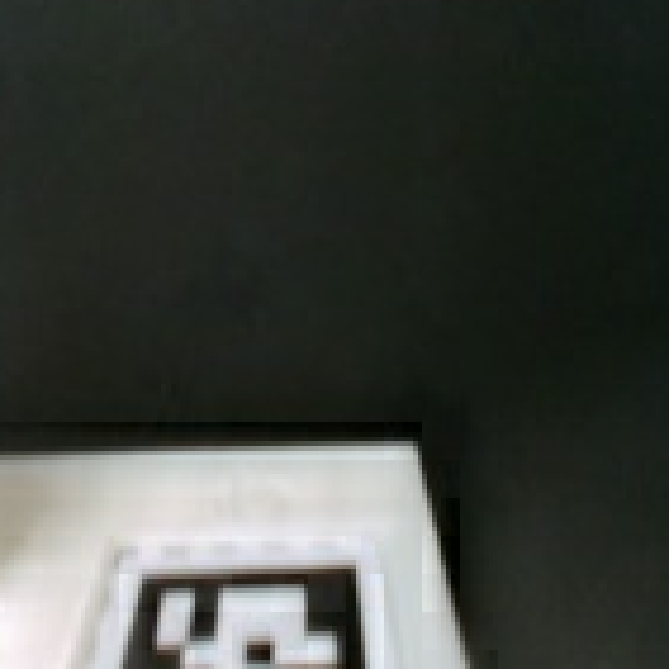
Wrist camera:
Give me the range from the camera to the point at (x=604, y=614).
9.6 cm
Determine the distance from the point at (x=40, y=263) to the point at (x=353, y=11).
4.1 cm
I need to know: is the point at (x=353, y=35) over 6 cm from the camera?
yep
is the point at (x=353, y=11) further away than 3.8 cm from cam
yep
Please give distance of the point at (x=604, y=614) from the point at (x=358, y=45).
5.1 cm
